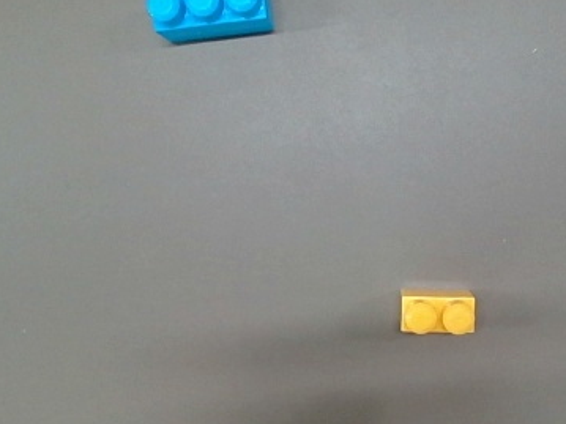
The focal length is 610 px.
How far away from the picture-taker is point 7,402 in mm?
604

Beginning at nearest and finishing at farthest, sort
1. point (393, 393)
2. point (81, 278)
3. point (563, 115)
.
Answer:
point (563, 115), point (393, 393), point (81, 278)

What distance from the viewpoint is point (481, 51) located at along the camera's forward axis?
1.719ft

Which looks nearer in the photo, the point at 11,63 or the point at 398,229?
the point at 398,229

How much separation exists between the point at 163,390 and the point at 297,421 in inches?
5.14

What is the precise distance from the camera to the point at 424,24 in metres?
0.530

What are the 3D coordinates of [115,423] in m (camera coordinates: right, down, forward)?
(-0.160, 0.203, 0.589)

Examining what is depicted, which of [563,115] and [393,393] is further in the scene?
[393,393]

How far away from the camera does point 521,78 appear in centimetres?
52.0

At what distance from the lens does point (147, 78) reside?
22.34 inches

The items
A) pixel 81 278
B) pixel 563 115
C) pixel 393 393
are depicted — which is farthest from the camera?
pixel 81 278

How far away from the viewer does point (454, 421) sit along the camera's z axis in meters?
0.542

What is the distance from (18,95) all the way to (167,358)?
0.895 feet

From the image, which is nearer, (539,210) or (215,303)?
(539,210)

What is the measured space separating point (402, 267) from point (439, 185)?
0.262 feet

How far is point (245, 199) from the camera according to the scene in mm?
560

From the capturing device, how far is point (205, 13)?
510 mm

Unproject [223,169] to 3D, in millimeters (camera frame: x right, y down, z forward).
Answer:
(-52, -37, 562)

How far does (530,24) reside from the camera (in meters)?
0.517

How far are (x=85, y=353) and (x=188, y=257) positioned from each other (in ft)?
0.450

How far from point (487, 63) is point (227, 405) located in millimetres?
390

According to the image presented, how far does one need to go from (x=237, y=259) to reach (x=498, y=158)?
251mm

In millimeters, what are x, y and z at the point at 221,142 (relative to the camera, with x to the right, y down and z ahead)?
(-53, -60, 561)
